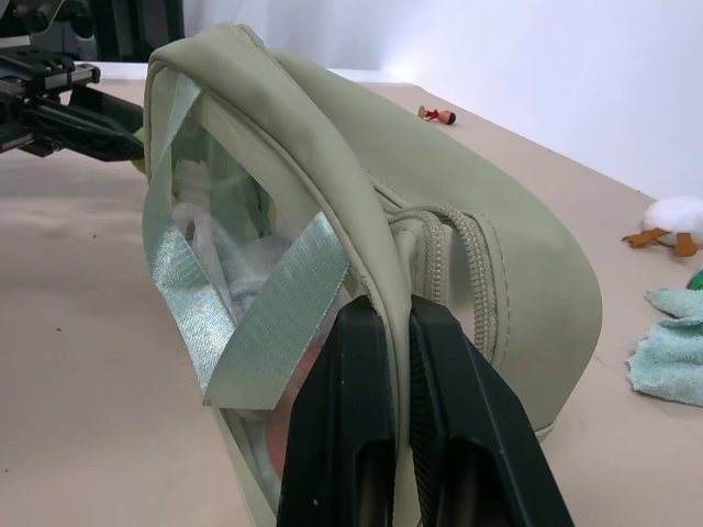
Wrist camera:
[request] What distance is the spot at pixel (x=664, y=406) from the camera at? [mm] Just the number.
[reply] 274
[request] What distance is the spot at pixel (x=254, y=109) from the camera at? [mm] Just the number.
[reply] 129
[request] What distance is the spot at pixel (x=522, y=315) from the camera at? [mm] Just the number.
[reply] 110
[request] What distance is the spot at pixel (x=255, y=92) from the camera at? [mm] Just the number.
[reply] 130
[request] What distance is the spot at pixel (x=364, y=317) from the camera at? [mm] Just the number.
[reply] 78
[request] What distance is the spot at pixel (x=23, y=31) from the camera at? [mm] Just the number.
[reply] 249
